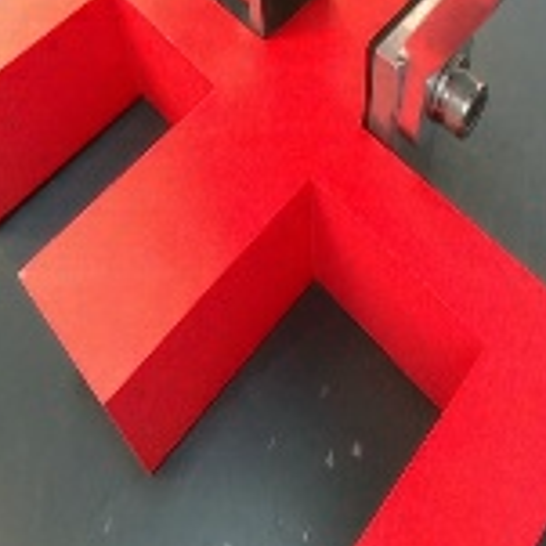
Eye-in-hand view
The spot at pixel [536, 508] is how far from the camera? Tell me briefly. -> Approximately 95 mm.
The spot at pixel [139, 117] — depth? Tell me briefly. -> 180 mm.
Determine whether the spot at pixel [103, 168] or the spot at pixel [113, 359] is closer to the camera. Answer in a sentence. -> The nearer one is the spot at pixel [113, 359].
